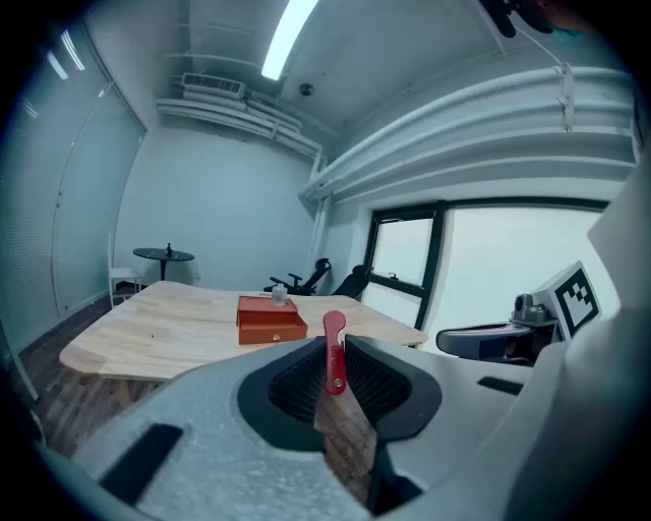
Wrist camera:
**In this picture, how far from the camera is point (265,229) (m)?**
2.30 m.

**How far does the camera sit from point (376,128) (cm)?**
155 cm.

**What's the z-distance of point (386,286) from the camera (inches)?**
67 in.

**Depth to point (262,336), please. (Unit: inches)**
17 in.

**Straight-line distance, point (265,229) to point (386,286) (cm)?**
193 cm.

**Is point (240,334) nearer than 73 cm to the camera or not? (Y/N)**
Y.

